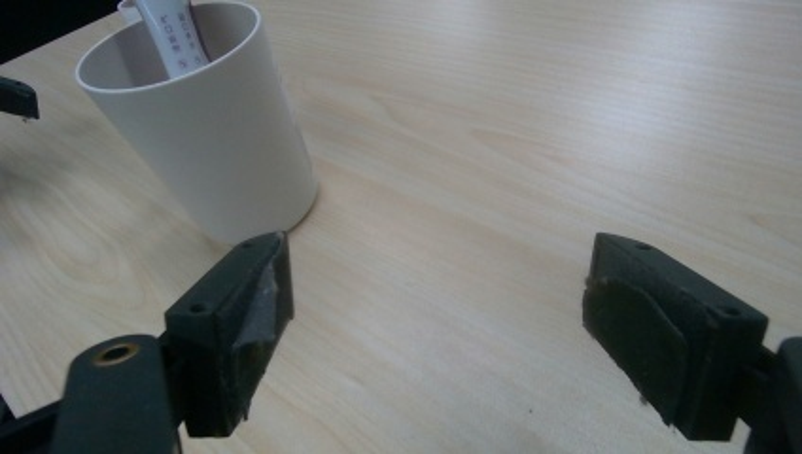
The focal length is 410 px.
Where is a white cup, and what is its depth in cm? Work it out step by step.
Location: (205, 122)
Edge pixels: (139, 151), (286, 100)
Size in pixels = √((286 − 139)² + (151 − 100)²) = 156 px
Actual size ≈ 6.5 cm
Distance = focal length × actual size ÷ size in pixels = 410 × 6.5 ÷ 156 = 17.1 cm
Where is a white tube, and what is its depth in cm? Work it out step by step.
Location: (171, 33)
Edge pixels: (154, 40), (192, 23)
Size in pixels = √((192 − 154)² + (40 − 23)²) = 42 px
Actual size ≈ 1.7 cm
Distance = focal length × actual size ÷ size in pixels = 410 × 1.7 ÷ 42 = 16.6 cm
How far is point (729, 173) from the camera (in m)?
0.20
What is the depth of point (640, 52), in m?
0.29
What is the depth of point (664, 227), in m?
0.19
